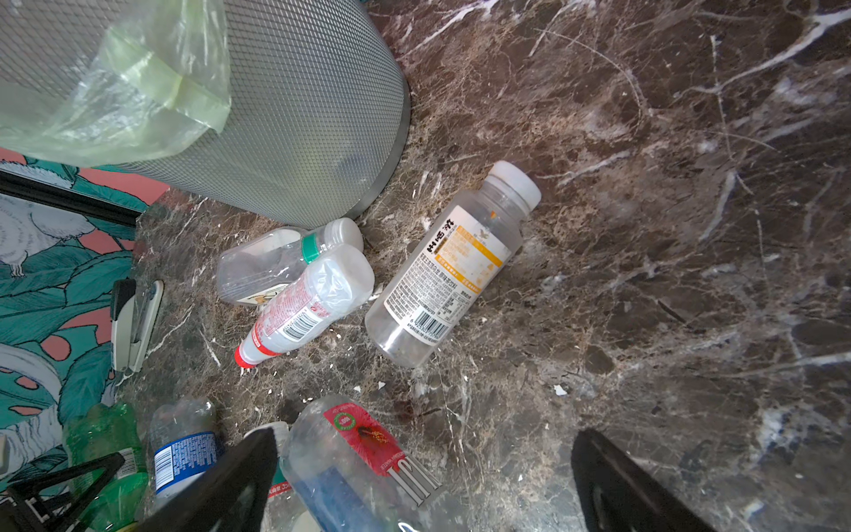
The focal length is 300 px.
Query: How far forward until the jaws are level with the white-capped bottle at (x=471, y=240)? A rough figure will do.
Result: About 119 millimeters.
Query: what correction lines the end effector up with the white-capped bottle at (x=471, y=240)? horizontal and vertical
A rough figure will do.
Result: Right 34 millimeters, up 20 millimeters.
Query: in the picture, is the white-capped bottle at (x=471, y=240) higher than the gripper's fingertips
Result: Yes.
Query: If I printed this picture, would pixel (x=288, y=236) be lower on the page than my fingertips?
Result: No.
